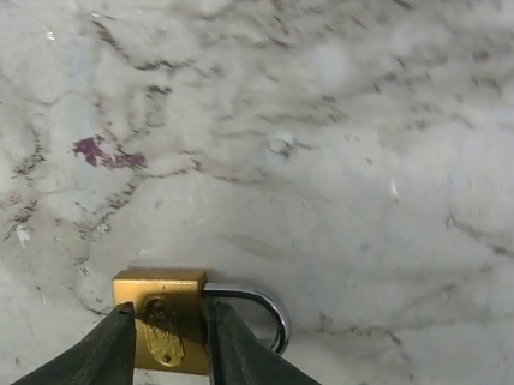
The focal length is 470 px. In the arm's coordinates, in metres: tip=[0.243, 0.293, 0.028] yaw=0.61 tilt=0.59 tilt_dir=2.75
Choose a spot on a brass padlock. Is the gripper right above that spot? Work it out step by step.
Brass padlock: at (168, 296)
Going straight down, the gripper lands at: (179, 310)
Offset right in the image: about -0.004 m
Offset up in the image: about 0.004 m
Image right, in the arm's axes = (cos(yaw), sin(yaw)) = (cos(0.61), sin(0.61)) = (0.820, 0.573)
Image up, in the arm's axes = (-sin(yaw), cos(yaw)) = (-0.573, 0.820)
Move = offset right * image right + offset up * image up = -0.004 * (0.820, 0.573) + 0.004 * (-0.573, 0.820) = (-0.006, 0.001) m
New position = tip + move = (0.243, 0.293) + (-0.006, 0.001) = (0.237, 0.294) m
Distance to move = sqrt((-0.006)^2 + 0.001^2) = 0.006 m
Lined up (within 0.02 m)? 0.006 < 0.02, so yes
